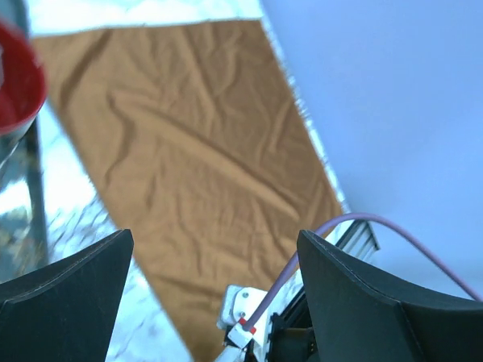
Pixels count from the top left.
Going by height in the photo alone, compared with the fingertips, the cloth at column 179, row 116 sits higher.
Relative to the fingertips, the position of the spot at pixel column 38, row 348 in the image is lower.
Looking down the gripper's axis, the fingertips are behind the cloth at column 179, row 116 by 32.8 centimeters.
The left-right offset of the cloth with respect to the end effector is 6.7 centimeters to the left.
